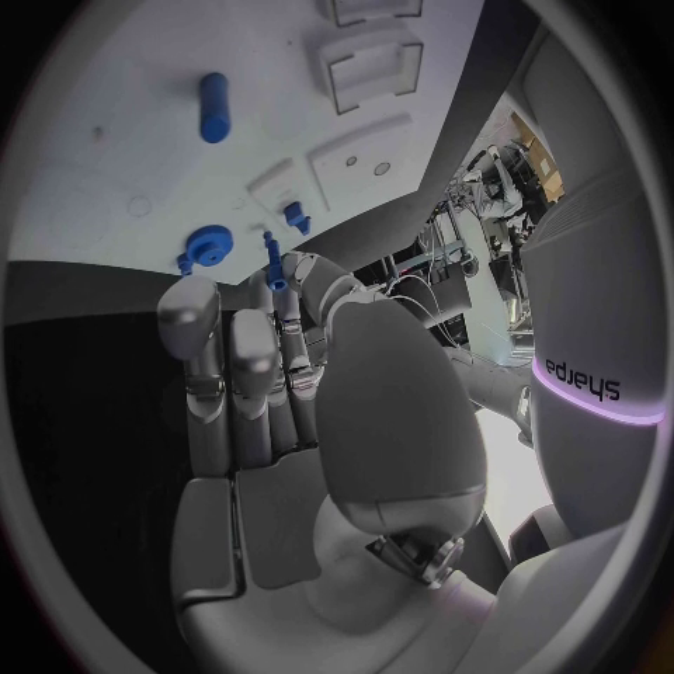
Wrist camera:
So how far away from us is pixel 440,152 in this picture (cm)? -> 19.8 centimeters.
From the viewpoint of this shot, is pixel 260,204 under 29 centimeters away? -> yes
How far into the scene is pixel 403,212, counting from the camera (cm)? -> 36.1 centimeters from the camera.
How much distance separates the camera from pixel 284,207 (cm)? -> Approximately 20.6 centimeters.
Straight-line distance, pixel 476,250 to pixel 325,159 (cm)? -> Close to 317.8 centimeters.
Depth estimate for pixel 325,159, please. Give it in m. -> Somewhere near 0.160 meters.
